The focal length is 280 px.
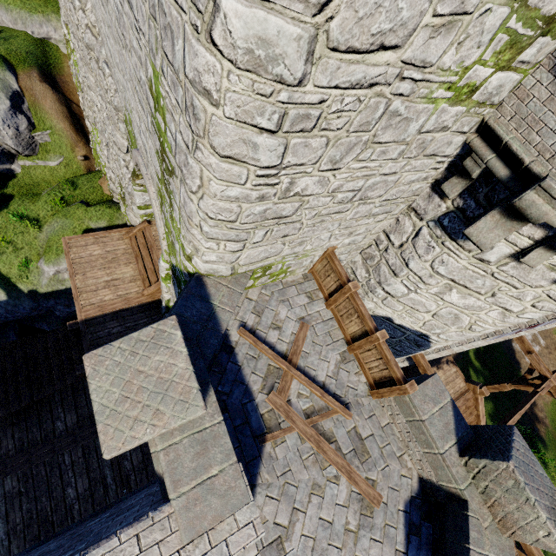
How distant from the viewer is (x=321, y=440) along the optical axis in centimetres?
559

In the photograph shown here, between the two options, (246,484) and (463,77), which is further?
(246,484)

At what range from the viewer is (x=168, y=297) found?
919 cm

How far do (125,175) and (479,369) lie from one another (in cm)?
2479

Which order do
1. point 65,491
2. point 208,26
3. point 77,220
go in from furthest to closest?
point 77,220 → point 65,491 → point 208,26

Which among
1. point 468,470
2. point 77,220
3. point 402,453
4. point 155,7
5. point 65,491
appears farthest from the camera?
point 77,220

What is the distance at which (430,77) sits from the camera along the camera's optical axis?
3.01 m

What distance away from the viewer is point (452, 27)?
8.39 feet

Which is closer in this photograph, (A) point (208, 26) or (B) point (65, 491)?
(A) point (208, 26)

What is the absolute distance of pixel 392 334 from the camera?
891 cm

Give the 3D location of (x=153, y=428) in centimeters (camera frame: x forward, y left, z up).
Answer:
(341, 153, -185)

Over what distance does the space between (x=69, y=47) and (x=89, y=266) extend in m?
8.83

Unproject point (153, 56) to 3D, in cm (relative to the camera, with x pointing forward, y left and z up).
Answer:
(370, 166, 294)

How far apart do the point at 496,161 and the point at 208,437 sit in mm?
6094

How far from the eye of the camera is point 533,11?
9.18 feet

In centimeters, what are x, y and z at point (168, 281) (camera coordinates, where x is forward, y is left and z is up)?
(840, 329, -12)

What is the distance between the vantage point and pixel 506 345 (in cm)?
2225

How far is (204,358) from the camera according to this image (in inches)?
184

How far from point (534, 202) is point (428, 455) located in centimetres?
489

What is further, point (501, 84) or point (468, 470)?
point (468, 470)

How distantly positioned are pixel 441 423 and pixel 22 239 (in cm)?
1479

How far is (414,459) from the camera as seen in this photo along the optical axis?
5891mm

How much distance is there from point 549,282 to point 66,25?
1714cm
